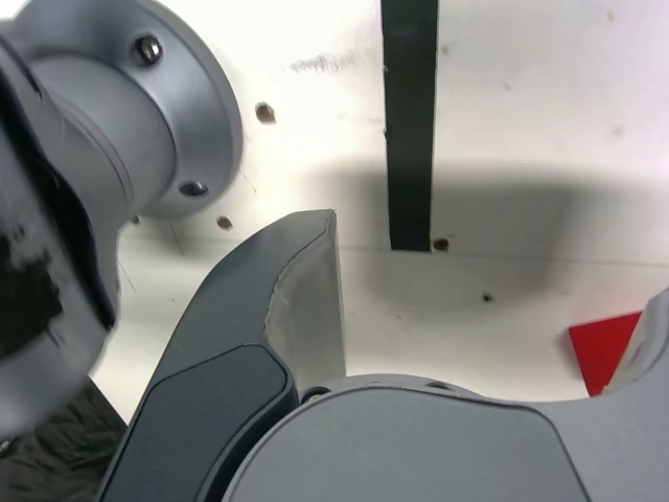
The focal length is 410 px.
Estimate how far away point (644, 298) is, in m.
0.20
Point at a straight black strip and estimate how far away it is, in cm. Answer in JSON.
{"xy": [411, 116], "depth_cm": 16.6}
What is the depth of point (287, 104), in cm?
17.4
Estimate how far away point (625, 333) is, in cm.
20.1
